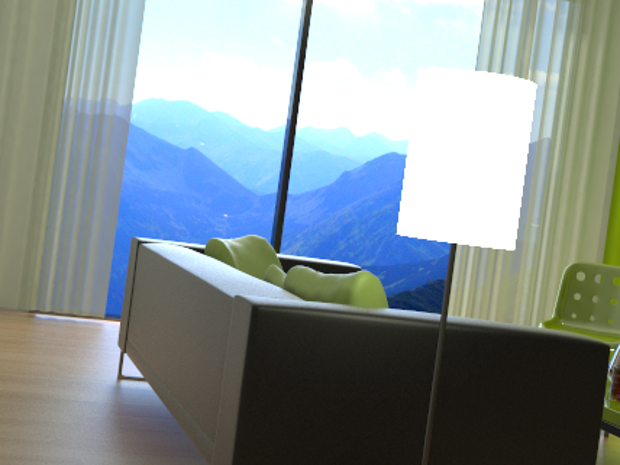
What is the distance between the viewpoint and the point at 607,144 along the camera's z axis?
8.36m

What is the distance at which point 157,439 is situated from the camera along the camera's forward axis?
4.48 m

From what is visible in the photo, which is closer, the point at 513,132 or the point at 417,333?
the point at 513,132

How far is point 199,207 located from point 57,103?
669cm

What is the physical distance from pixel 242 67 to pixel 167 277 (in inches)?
384

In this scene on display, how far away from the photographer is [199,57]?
1403cm

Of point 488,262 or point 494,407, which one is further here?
point 488,262

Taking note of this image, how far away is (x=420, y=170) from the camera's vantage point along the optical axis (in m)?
2.97

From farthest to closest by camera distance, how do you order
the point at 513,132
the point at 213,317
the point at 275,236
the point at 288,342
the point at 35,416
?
the point at 275,236 → the point at 35,416 → the point at 213,317 → the point at 288,342 → the point at 513,132

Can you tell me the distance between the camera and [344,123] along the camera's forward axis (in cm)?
1430

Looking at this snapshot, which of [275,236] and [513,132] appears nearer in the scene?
[513,132]

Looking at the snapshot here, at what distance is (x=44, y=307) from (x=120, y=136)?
109cm

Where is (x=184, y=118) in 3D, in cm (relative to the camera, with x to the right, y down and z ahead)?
(-136, -125, 1403)

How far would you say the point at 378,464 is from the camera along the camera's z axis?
3.32 metres

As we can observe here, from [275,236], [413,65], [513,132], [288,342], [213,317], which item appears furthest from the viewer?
[413,65]

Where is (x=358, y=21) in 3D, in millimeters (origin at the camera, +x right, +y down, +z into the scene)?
(542, -2355, 14258)

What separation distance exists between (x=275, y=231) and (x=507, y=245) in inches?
200

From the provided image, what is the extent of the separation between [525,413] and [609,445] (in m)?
2.33

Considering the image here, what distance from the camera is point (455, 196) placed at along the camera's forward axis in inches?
115

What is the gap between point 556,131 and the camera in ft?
27.3

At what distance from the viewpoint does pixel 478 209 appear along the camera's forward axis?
2.93 m

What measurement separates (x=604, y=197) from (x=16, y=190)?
3.82 m

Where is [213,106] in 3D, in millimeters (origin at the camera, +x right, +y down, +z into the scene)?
(-1054, -1383, 14104)
